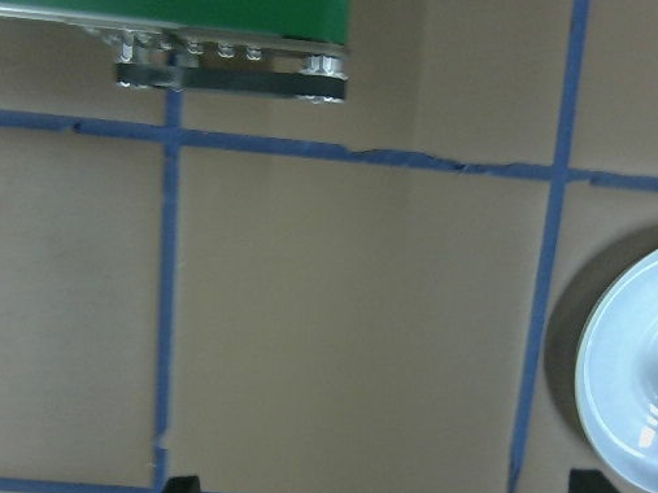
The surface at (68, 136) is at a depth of 372 mm.
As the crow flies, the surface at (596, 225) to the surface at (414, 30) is 170 mm.
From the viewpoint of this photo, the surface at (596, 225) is 387 mm away.
